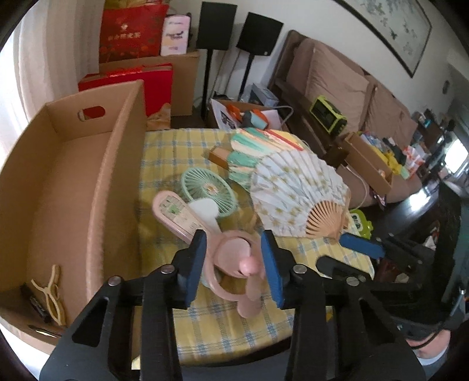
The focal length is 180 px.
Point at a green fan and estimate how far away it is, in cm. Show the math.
Location: (201, 183)
Opposite edges: (181, 176), (237, 204)
Span in the image = √((237 - 181)² + (204 - 176)²) = 63 px
True span ≈ 8.5 cm
Depth = focal length × true span / span in the image = 180 × 8.5 / 63 = 24.3 cm
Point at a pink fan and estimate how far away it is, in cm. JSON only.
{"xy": [233, 251], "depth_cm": 17.3}
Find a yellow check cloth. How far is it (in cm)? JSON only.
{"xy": [212, 332], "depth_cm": 15.7}
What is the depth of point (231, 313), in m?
0.177
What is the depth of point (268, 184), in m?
0.288
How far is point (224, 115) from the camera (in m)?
0.679
